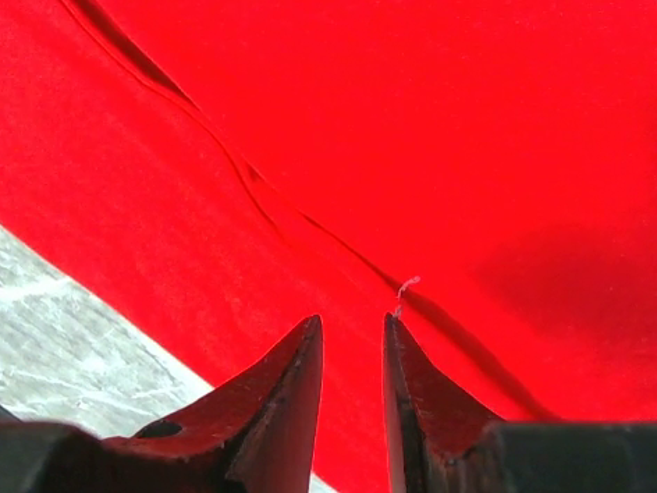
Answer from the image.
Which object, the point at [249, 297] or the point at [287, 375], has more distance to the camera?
The point at [249, 297]
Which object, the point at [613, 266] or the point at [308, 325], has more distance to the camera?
The point at [613, 266]
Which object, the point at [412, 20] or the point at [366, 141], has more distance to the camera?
The point at [366, 141]
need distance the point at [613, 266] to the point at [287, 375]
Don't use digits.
One hundred twelve millimetres
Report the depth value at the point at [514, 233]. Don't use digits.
One hundred sixty-seven millimetres
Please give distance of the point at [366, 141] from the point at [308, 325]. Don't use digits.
Sixty-one millimetres
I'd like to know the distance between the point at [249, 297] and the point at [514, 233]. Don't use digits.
One hundred nine millimetres
